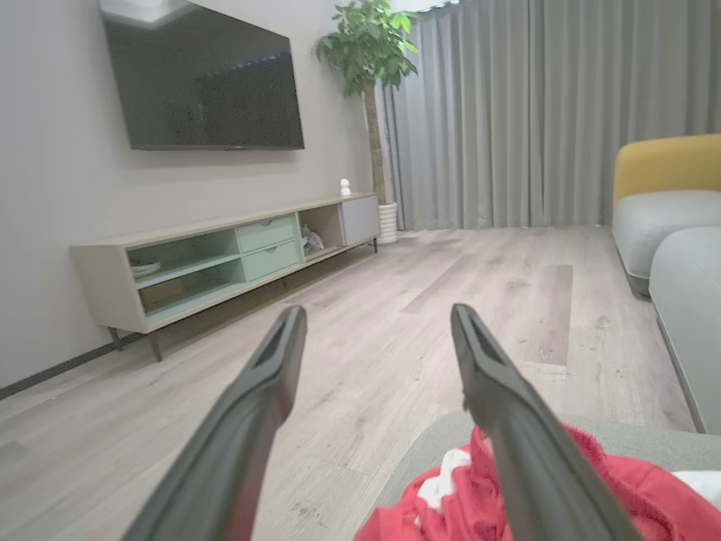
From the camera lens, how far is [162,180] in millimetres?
1874

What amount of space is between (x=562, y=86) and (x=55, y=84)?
335.2cm

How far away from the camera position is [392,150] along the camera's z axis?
384.6 cm

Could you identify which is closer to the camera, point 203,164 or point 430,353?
point 430,353

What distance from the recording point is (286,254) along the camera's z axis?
2129mm

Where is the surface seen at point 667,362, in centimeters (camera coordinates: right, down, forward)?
(92.8, 27.7, 103.4)

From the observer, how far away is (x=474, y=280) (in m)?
2.048

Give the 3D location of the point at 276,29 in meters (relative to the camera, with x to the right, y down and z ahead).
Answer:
(-0.555, -1.592, 2.485)

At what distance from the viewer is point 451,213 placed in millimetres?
3687

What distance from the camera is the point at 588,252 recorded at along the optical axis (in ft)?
7.516

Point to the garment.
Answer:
[616, 488]

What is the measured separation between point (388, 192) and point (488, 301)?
2.416 metres

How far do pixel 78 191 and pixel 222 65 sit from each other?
3.316 feet

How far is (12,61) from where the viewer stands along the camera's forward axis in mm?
1356

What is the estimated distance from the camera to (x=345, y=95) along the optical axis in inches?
124.94

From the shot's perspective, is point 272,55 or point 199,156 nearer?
point 199,156

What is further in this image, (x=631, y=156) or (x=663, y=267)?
(x=631, y=156)

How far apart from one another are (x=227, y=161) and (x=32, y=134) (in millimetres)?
920
